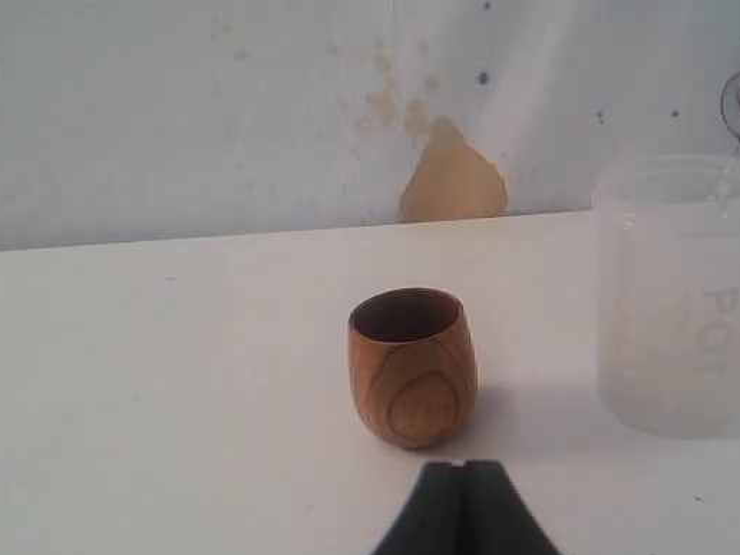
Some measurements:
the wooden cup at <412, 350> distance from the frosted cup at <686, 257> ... 145 millimetres.
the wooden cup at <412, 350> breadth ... 69 millimetres.
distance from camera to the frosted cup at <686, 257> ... 348 millimetres.
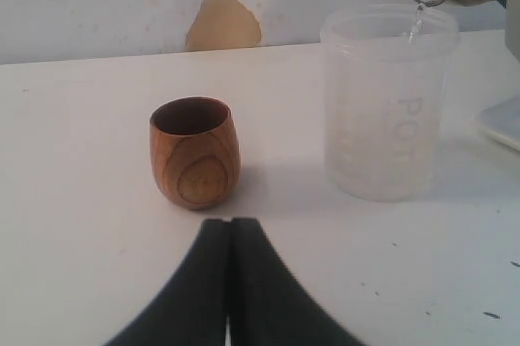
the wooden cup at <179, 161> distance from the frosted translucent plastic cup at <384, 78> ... 162 millimetres.
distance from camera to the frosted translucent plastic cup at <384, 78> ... 350 millimetres.
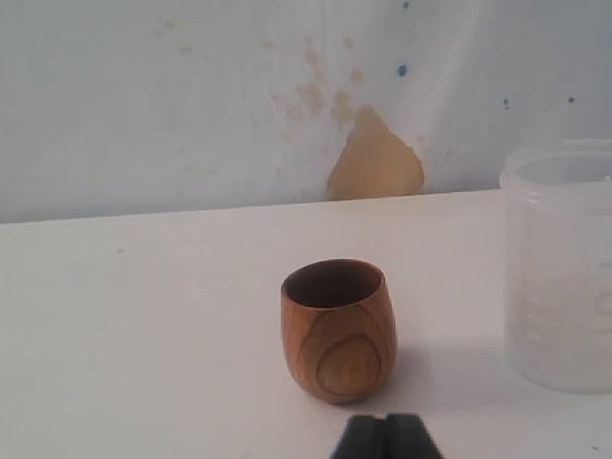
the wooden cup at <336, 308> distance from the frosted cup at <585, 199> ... 152 millimetres.
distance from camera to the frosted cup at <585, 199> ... 349 millimetres.
